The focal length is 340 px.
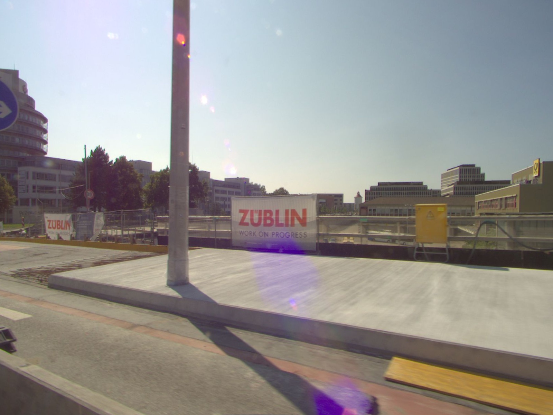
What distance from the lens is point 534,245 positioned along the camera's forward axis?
8.22 metres

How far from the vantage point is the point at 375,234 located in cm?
997

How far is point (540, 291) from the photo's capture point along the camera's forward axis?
579cm

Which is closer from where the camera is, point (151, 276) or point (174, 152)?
point (174, 152)

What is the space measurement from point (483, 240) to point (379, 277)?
353 cm

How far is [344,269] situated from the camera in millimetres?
7776

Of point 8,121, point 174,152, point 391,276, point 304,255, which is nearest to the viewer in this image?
point 8,121

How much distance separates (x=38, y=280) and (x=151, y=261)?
2.70 m

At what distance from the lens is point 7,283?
771 cm

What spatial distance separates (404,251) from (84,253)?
37.6 feet

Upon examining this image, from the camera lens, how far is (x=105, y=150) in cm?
6606

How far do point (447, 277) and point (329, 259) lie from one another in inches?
123

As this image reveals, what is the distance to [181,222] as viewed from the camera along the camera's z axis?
654cm

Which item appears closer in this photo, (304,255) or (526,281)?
(526,281)

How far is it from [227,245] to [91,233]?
35.8 feet

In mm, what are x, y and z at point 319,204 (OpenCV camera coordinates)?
(1342, -82, 10796)

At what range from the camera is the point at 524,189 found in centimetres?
7506

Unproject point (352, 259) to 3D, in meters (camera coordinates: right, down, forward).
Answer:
(2.00, 1.34, 9.10)

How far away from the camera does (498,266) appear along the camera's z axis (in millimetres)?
8544

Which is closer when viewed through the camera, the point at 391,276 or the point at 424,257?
the point at 391,276

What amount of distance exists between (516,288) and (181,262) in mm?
5887

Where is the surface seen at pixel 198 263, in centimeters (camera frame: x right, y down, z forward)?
(-207, 142, 886)

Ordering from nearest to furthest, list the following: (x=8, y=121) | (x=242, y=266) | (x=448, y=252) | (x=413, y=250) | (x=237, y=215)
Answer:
(x=8, y=121) < (x=242, y=266) < (x=448, y=252) < (x=413, y=250) < (x=237, y=215)
